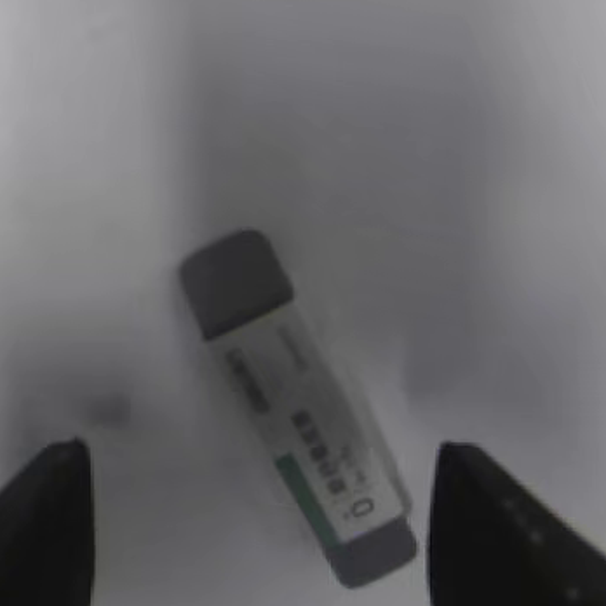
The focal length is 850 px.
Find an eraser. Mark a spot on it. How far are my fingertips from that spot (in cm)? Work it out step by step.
Where the fingertips would meet: at (258, 502), depth ≈ 12.0 cm
Eraser: at (296, 406), depth ≈ 13.7 cm
Ahead = object depth - fingertip depth = 13.7 - 12.0 = 1.7 cm
Right of the fingertips ≈ 0.6 cm
Down from the fingertips ≈ -1.1 cm
Straight-line distance = sqrt(ahead^2 + right^2 + down^2) = sqrt(1.7^2 + 0.6^2 + (-1.1)^2) = 2.1 cm
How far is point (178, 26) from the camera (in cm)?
12.4
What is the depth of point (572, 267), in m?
0.145
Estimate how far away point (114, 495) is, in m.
0.150
